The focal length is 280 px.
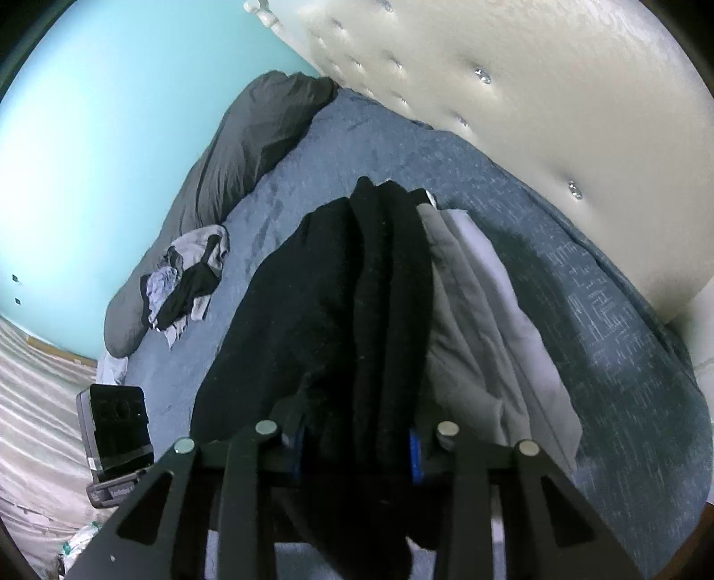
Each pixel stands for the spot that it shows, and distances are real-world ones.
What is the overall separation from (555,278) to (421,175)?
255 millimetres

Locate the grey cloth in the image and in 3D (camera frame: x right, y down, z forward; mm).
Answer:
(487, 321), at (75, 9, 143)

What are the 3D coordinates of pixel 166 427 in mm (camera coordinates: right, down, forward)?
(-617, 397, 666)

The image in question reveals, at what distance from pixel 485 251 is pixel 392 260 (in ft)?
0.225

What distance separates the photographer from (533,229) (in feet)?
0.742

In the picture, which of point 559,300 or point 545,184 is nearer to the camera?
point 559,300

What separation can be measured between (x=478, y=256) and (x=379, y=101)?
59.4 cm

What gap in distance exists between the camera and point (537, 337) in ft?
0.446

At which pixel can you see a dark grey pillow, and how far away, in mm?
[250, 147], 737 mm

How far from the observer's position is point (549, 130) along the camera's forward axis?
147 mm

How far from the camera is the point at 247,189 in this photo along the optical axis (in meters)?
0.851

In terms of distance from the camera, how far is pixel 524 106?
15.3 cm

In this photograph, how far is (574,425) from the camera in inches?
4.32

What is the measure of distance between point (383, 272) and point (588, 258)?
20.1cm

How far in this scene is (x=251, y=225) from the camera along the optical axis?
747mm

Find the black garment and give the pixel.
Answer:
(366, 312)

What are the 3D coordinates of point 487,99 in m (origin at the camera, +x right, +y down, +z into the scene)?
(0.133, -0.208, 0.194)

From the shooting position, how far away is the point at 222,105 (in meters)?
0.795

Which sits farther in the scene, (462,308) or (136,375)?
(136,375)

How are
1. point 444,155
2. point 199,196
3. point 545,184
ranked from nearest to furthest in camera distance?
point 545,184, point 444,155, point 199,196
